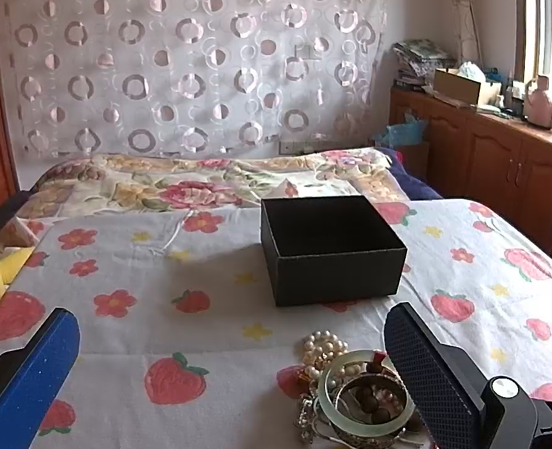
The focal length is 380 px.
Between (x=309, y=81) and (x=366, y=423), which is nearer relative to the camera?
(x=366, y=423)

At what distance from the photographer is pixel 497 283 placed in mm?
388

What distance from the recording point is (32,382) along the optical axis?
2.84 inches

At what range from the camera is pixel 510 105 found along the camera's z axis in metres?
1.635

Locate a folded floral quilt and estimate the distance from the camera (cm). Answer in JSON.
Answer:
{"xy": [208, 183], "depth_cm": 131.8}

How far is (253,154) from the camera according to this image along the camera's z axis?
2.273m

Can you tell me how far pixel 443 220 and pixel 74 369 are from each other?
19.74 inches

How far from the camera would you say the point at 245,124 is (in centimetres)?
217.4

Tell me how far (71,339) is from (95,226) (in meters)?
0.420

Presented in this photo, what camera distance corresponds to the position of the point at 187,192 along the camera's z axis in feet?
4.084

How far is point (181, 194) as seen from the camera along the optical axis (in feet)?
3.996

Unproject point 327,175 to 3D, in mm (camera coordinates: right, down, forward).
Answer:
(195, -184, 1418)

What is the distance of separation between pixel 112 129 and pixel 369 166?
4.739 feet

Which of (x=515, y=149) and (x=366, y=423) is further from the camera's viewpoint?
(x=515, y=149)

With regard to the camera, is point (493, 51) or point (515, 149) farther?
point (493, 51)

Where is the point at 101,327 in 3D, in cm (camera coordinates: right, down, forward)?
(-15.7, 9.6, 31.2)

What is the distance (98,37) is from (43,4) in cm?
40.5

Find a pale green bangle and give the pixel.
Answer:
[365,400]

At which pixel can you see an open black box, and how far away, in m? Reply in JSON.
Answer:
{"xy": [329, 258], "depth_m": 0.333}

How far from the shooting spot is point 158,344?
30.1 cm
